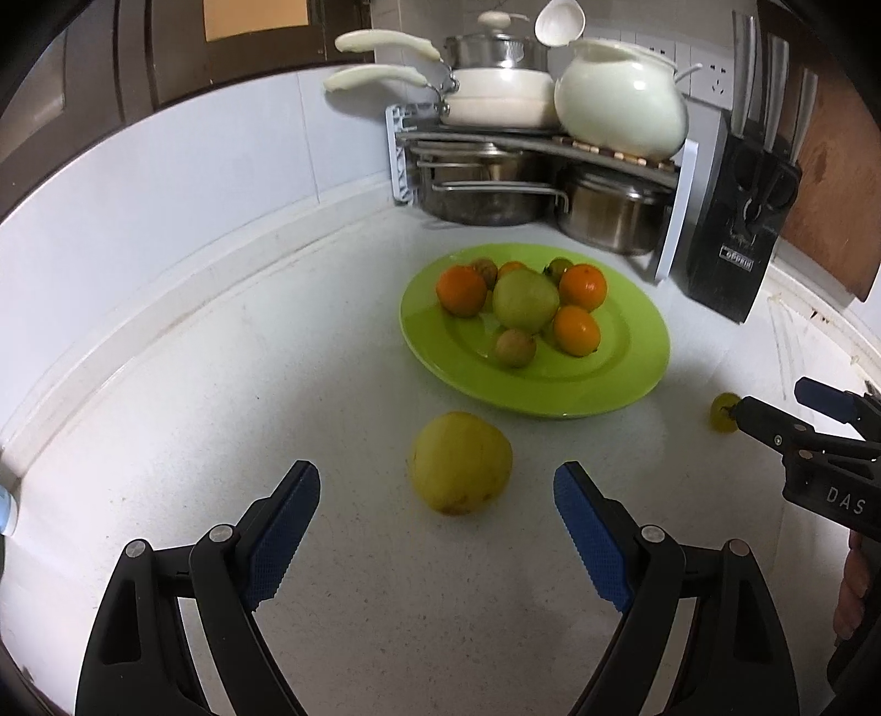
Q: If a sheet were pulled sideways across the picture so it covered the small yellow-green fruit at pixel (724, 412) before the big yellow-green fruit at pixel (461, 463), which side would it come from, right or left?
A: right
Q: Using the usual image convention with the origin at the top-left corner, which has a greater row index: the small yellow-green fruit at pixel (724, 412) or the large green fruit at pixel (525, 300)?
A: the small yellow-green fruit
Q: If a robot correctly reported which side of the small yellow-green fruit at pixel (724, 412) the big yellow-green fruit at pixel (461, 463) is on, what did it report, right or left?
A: left
